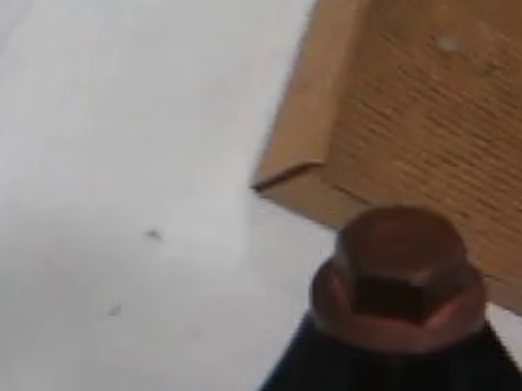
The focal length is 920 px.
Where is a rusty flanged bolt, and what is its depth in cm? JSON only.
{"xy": [399, 289], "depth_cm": 9.7}
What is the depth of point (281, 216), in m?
0.320
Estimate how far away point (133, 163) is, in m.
0.294
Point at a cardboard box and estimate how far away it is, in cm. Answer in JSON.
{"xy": [489, 73], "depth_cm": 39.5}
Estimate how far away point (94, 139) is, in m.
0.288
